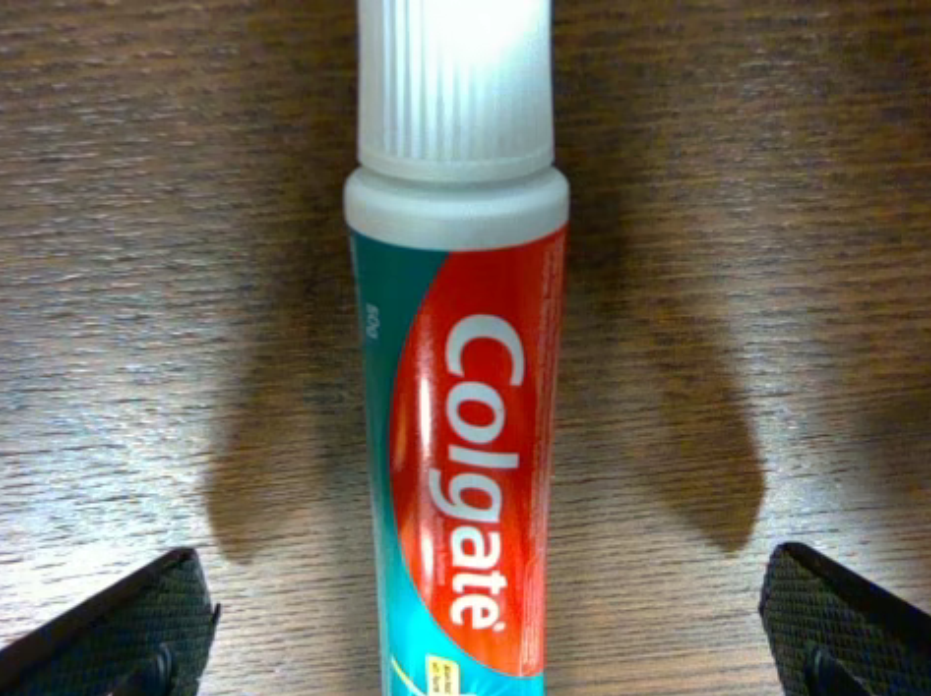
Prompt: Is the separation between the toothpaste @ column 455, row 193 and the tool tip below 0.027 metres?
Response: No

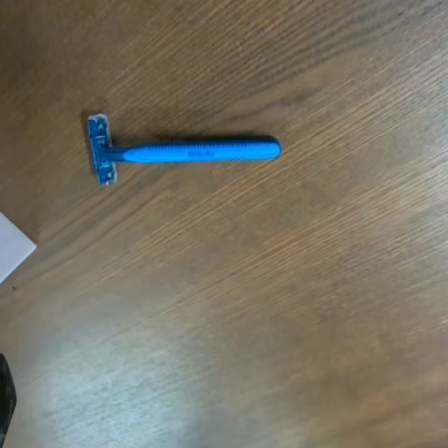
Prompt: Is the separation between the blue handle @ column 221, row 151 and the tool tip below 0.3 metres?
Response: Yes

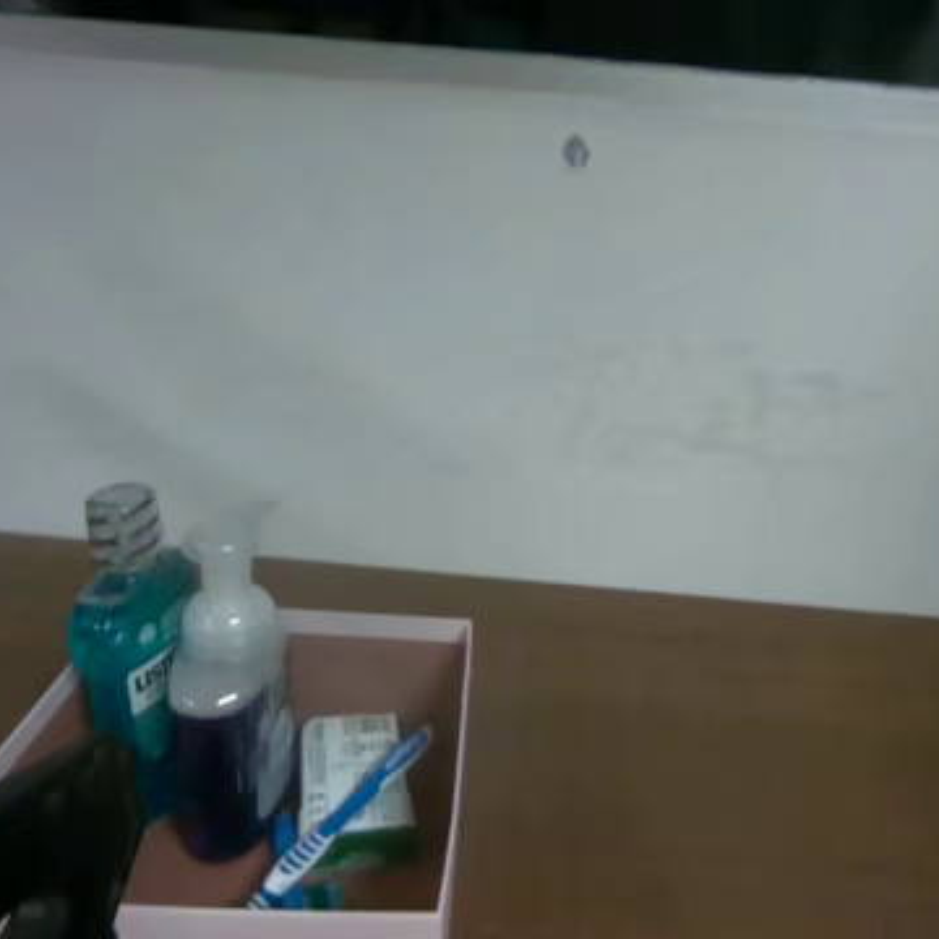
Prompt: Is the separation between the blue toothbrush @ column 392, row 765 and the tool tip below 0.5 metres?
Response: Yes

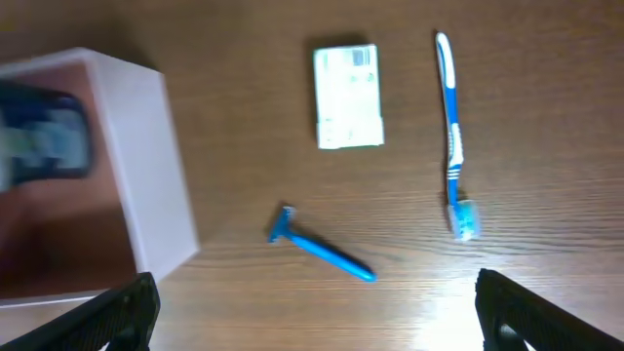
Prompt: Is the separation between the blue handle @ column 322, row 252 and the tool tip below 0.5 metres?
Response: Yes

